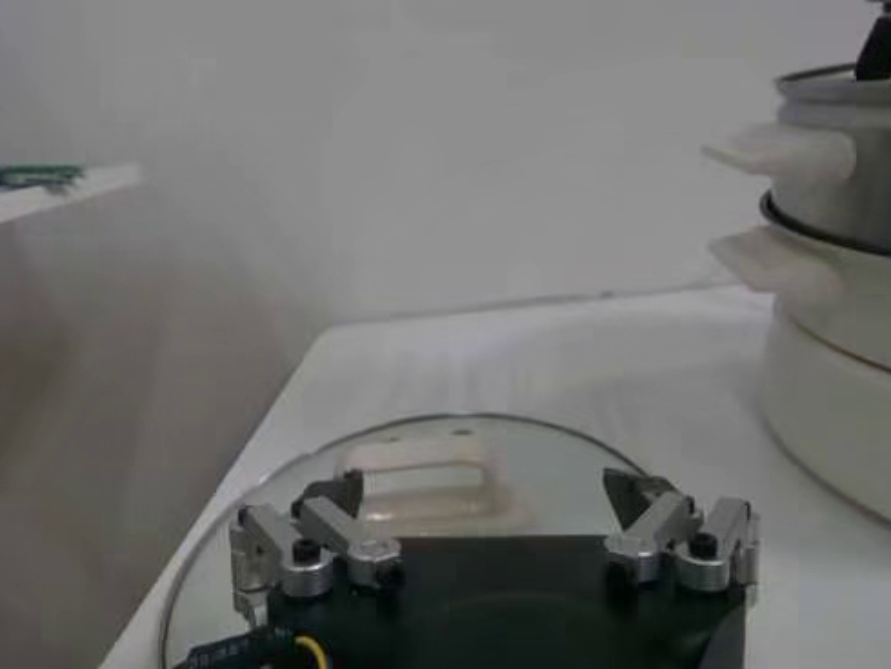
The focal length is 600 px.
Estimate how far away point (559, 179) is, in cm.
61.8
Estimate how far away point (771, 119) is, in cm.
58.3
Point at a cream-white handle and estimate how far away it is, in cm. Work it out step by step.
Location: (782, 151)
Endpoints: (719, 143), (855, 162)
Size in pixels = √((855 − 719)² + (162 − 143)²) = 137 px
True size ≈ 6.7 cm
Distance from the camera = focal length × true size / size in pixels = 600 × 6.7 / 137 = 29.3 cm
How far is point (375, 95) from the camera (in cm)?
59.4
